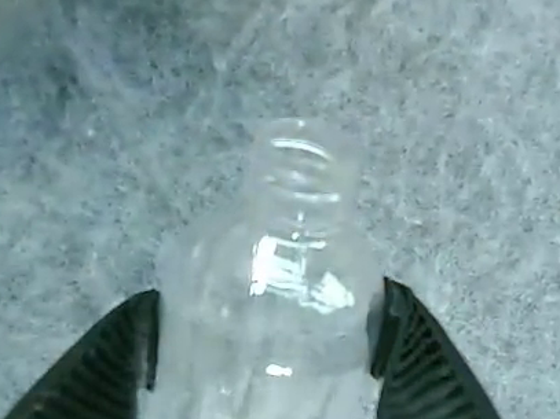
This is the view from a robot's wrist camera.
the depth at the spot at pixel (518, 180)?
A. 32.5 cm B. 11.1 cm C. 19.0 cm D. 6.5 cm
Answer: C
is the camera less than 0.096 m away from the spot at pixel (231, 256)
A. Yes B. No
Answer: B
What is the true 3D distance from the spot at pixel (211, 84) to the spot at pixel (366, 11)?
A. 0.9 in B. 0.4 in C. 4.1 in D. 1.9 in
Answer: D
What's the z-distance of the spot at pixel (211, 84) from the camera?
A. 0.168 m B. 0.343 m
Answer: A
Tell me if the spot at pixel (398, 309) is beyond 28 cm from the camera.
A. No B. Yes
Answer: A
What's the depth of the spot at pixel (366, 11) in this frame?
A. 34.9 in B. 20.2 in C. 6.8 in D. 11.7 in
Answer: C
